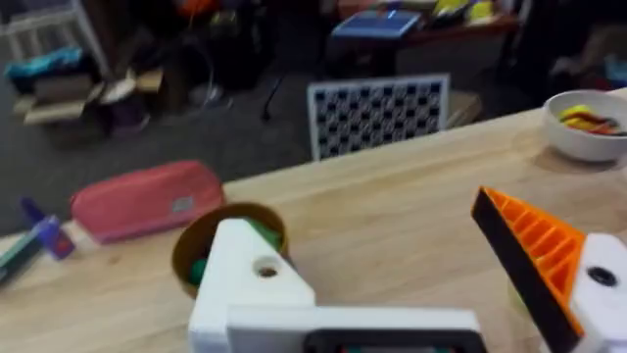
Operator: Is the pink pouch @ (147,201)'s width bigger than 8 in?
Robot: no
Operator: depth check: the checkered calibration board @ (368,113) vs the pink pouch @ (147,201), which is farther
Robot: Of the two, the checkered calibration board @ (368,113) and the pink pouch @ (147,201), the farther is the checkered calibration board.
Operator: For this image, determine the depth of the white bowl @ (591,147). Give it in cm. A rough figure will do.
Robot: In this image, the depth of the white bowl @ (591,147) is roughly 55 cm.
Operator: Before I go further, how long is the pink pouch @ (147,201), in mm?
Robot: The longest side of the pink pouch @ (147,201) is approximately 242 mm.
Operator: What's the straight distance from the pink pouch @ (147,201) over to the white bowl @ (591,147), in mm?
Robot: A straight line from the pink pouch @ (147,201) to the white bowl @ (591,147) would be 707 mm long.
